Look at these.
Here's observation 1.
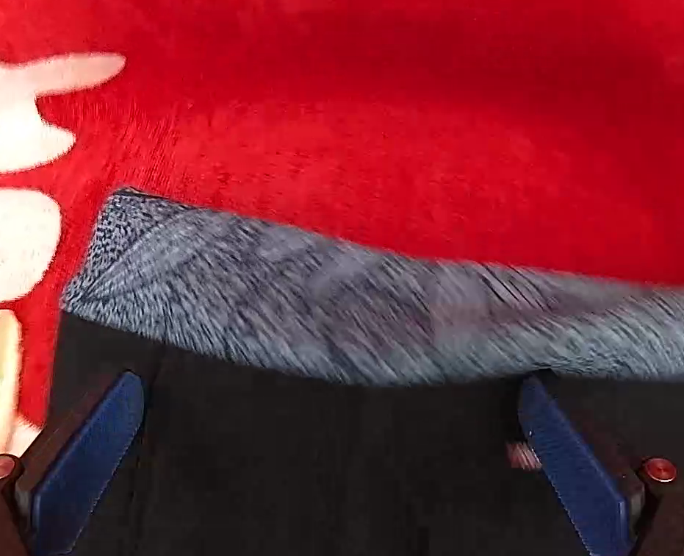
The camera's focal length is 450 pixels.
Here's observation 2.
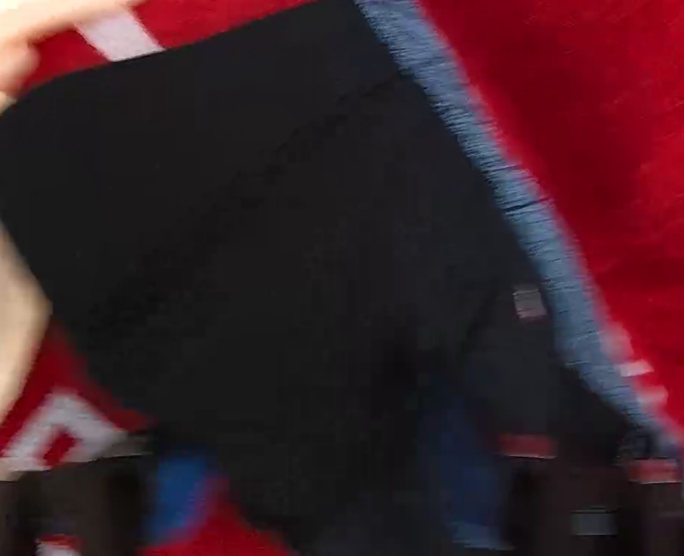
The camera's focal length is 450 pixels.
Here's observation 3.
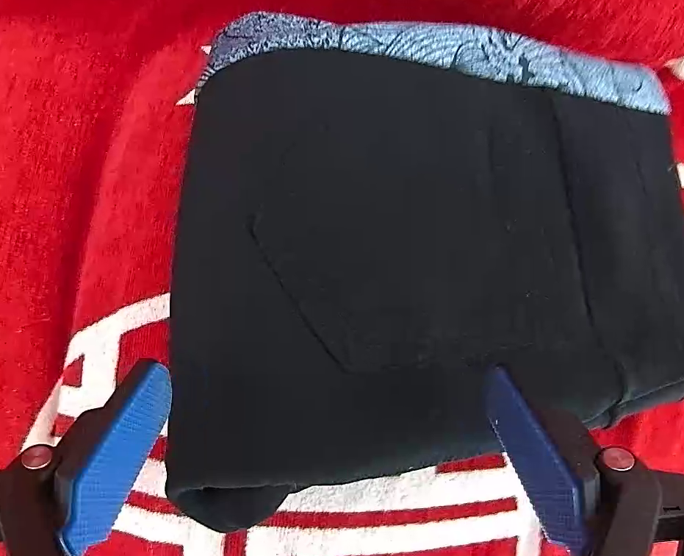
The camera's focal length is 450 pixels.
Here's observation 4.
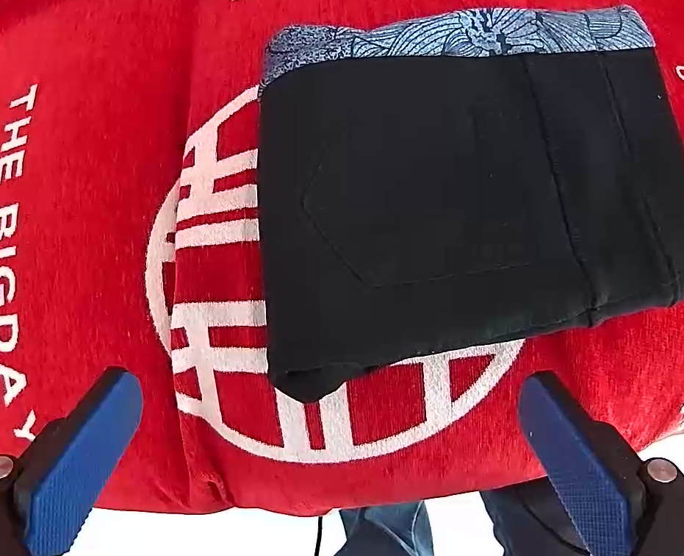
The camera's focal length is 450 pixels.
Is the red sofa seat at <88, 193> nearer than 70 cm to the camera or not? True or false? True
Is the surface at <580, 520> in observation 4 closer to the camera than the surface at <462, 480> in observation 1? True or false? True
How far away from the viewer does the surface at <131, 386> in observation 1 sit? 11.1 cm
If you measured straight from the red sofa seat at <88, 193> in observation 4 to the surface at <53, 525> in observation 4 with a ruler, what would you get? 31.4 cm
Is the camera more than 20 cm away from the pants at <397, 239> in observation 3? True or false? False
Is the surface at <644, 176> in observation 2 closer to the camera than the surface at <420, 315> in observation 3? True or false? False
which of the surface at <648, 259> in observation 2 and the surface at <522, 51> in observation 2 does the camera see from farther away The surface at <648, 259> in observation 2
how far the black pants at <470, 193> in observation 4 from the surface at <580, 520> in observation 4 17.4 cm
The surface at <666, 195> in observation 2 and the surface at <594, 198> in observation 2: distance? 3.8 cm
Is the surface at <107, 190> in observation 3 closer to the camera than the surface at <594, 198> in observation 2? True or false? False
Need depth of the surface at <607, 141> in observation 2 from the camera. 17.2 cm
